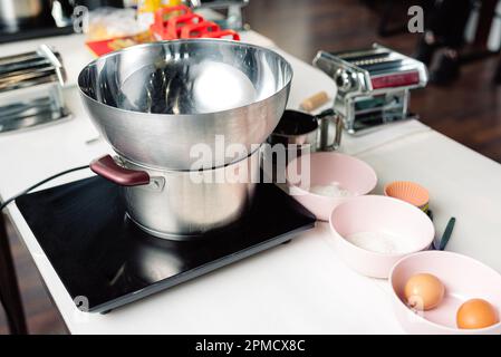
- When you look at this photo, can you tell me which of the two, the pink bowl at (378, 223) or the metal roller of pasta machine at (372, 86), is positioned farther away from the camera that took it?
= metal roller of pasta machine
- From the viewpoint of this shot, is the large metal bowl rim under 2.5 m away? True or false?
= true
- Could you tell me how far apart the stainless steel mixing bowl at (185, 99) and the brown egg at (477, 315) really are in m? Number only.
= 0.54
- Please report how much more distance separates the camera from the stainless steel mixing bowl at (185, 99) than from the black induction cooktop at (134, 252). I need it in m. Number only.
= 0.19
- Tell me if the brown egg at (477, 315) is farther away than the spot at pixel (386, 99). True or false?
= false
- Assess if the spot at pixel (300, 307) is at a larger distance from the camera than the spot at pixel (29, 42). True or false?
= false
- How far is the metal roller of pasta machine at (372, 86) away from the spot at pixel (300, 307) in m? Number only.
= 0.47
